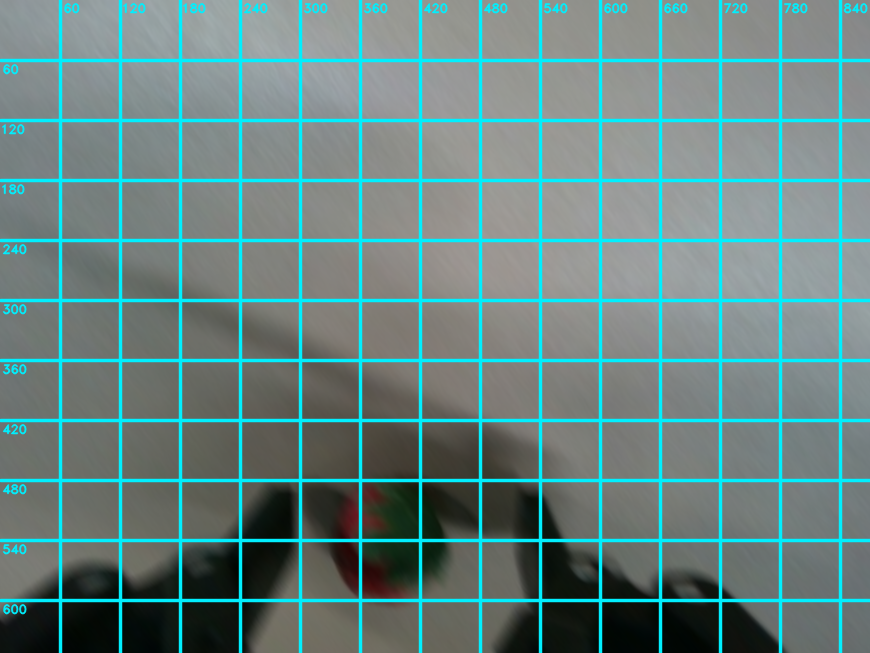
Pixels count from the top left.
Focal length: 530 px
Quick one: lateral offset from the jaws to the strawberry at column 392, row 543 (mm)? Left 2 mm
